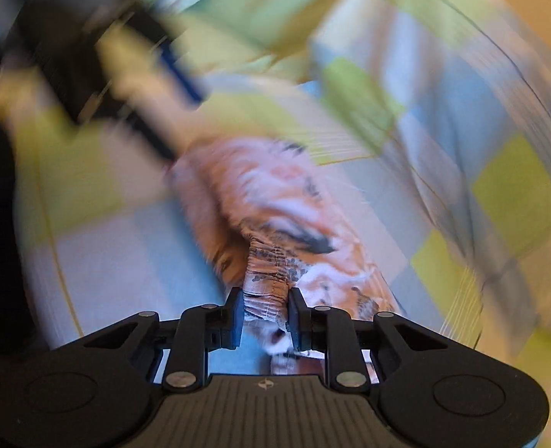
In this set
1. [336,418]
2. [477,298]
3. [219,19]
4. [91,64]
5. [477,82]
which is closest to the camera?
[336,418]

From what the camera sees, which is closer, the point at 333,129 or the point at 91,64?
the point at 91,64

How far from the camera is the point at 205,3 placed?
64.1 cm

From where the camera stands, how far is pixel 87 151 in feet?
0.681

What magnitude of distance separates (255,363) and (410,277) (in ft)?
0.758

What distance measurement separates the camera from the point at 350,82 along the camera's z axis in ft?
1.528

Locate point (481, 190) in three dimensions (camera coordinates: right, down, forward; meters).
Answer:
(0.346, -0.059, 0.388)

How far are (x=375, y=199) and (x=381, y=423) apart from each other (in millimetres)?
362

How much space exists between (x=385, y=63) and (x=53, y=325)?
550 mm

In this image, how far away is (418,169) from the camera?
444mm

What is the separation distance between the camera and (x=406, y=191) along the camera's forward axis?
1.476 feet

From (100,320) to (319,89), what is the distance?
1.768ft

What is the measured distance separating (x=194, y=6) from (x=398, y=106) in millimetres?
677

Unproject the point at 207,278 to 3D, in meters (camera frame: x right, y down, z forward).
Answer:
(-0.048, 0.038, 0.195)

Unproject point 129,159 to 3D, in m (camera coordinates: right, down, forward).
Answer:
(-0.126, -0.057, 0.222)

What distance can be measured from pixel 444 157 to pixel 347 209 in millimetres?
236

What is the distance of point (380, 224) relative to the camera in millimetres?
347

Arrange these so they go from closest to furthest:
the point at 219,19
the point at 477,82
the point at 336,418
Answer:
the point at 336,418, the point at 477,82, the point at 219,19

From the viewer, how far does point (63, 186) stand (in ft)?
0.592

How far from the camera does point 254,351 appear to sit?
16.7 centimetres

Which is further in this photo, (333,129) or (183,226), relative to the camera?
(333,129)

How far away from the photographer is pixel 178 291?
180 millimetres
